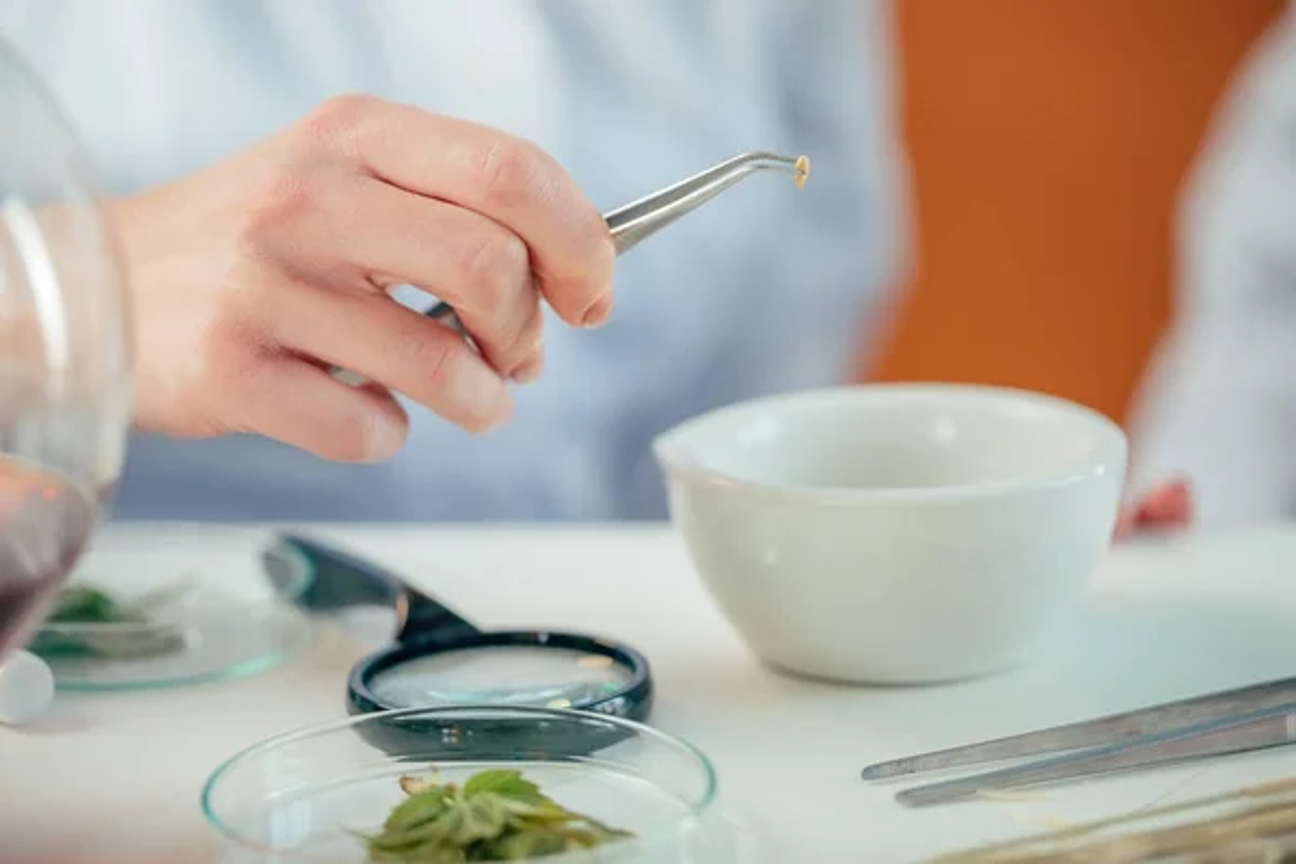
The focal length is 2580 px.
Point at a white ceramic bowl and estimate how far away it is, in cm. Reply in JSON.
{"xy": [895, 523], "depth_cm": 67.0}
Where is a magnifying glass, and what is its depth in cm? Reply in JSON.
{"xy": [465, 651], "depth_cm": 69.3}
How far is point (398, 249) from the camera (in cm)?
67.9
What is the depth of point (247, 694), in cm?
70.9
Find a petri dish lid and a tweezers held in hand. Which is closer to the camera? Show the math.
Petri dish lid: at (176, 608), depth ≈ 75.2 cm
Tweezers held in hand: at (670, 206), depth ≈ 68.0 cm
Comparison: 68.0 < 75.2
Closer: tweezers held in hand
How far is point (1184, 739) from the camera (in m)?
0.637
